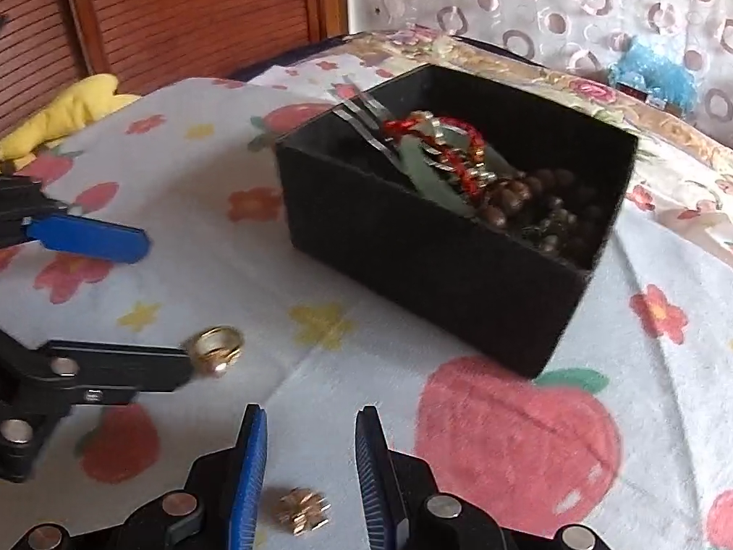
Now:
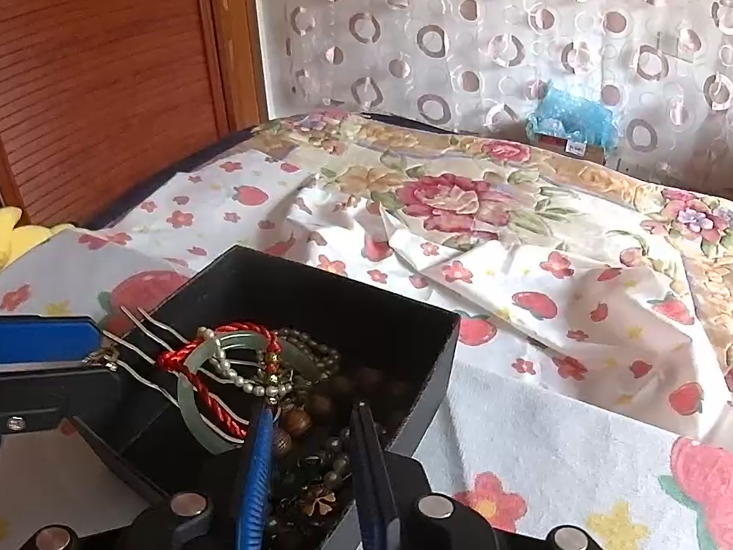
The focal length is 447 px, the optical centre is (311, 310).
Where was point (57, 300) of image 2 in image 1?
[198, 124]
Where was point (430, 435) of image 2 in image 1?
[607, 248]
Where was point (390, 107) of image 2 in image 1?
[476, 37]
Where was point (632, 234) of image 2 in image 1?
[707, 188]
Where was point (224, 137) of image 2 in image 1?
[315, 41]
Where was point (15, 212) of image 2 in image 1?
[114, 79]
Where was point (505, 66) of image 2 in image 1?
[592, 14]
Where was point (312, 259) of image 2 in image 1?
hidden
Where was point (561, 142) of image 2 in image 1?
[642, 95]
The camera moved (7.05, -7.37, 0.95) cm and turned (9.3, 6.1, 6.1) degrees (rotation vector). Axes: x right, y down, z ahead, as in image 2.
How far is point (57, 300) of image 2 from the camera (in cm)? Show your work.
In image 1: (198, 124)
Lens distortion: too large to triangulate
Depth by eye ≈ 31.6 cm
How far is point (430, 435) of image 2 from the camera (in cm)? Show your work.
In image 1: (607, 248)
Lens distortion: too large to triangulate
Depth by eye ≈ 20.2 cm
